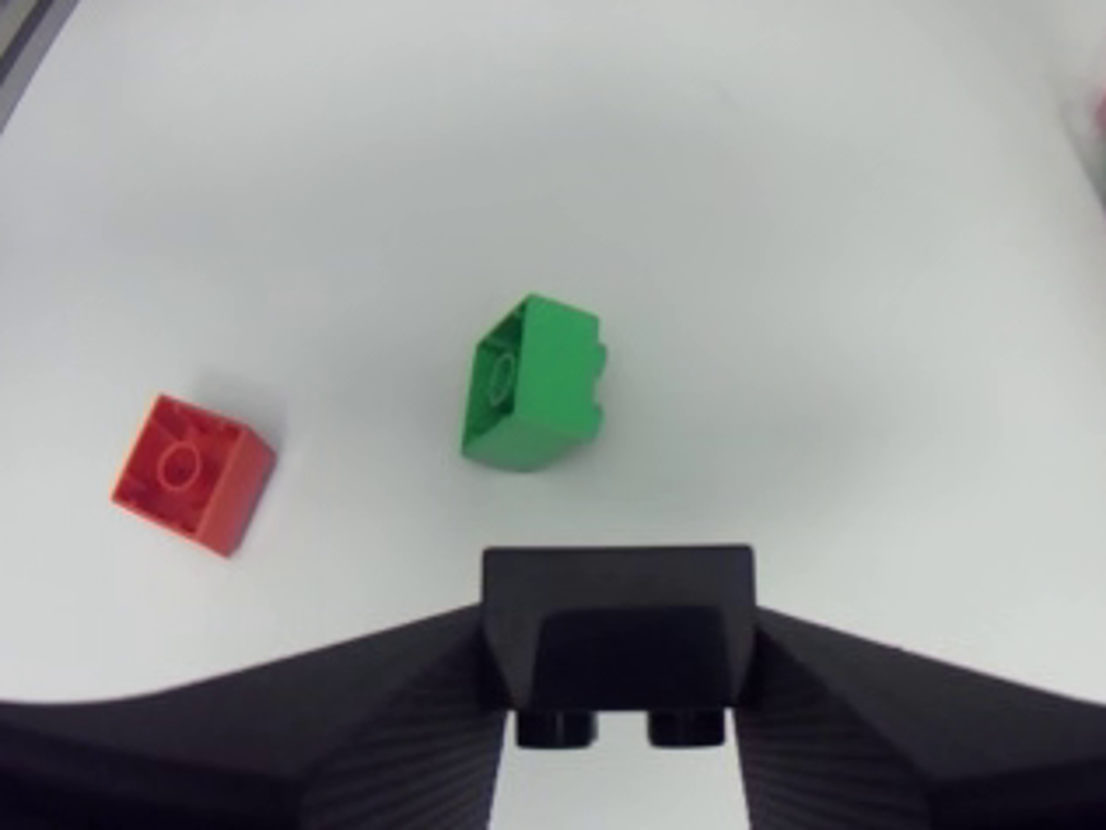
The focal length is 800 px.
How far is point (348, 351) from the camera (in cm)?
21.4
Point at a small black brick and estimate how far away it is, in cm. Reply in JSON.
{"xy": [617, 667], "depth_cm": 9.4}
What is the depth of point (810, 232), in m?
0.232
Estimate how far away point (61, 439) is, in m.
0.202
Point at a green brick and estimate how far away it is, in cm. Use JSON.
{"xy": [533, 386], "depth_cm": 17.4}
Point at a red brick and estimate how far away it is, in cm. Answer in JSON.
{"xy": [190, 471], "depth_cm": 18.5}
